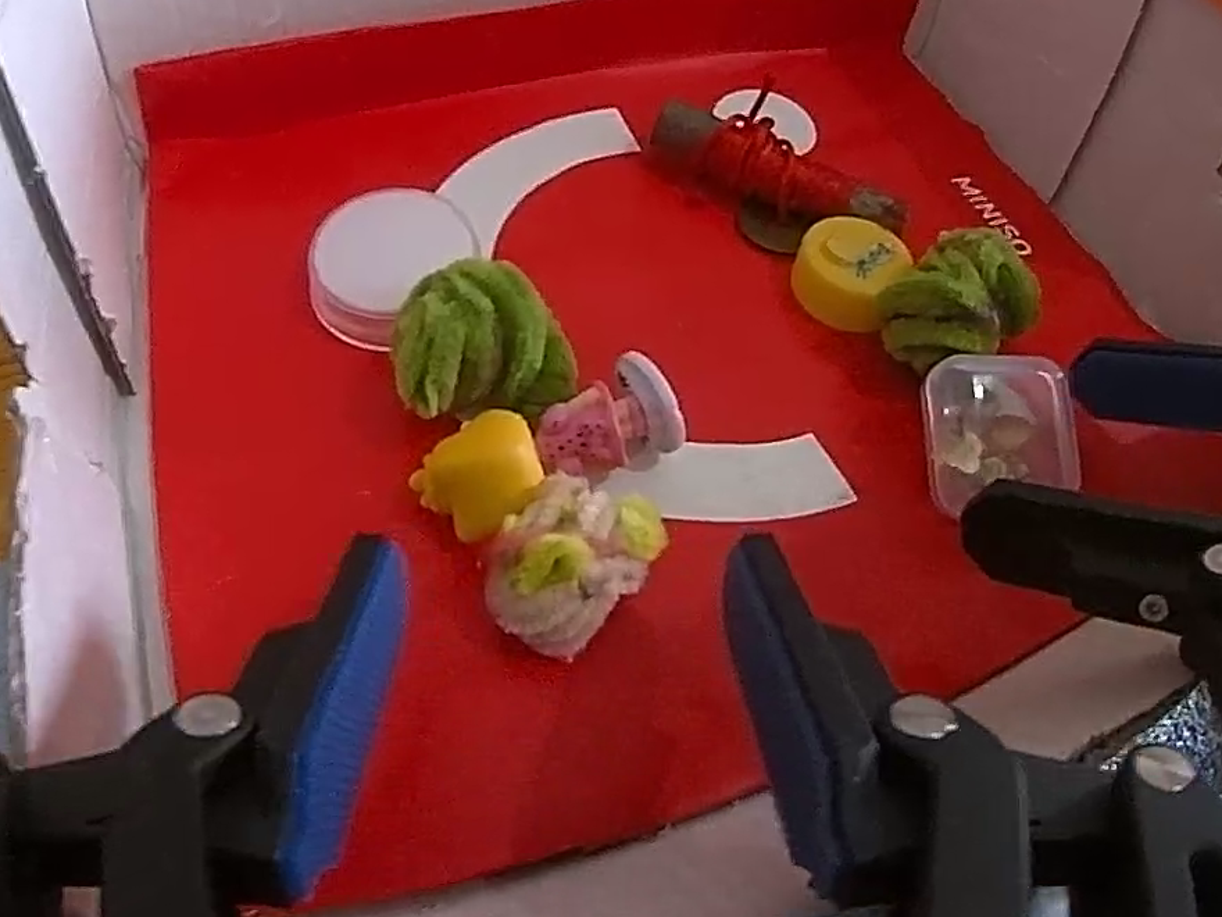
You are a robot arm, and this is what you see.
Prompt: If the arm is centered on the yellow lid @ column 850, row 273 and needs to be centered on the yellow toy, does it move right or left in the camera view?
A: left B: right
Response: A

Prompt: To crop away whatever lies beyond the pink-and-green fluffy ball, on the side opposite the white lid @ column 385, row 266, which edge of the image would you trim, left or right?
A: left B: right
Response: B

Prompt: With x set to the yellow lid @ column 850, row 273's center column, would img[:, x:] contain the yellow toy's center?
A: no B: yes
Response: A

Prompt: To find the white lid @ column 385, row 266 in a copy of this photo rotated 180 degrees, should you look on the left or right?
A: right B: left
Response: A

Prompt: Moving straight at a fixed speed, which of the yellow lid @ column 850, row 273 or the pink-and-green fluffy ball would take the camera more seconds to touch?
A: the yellow lid B: the pink-and-green fluffy ball
Response: A

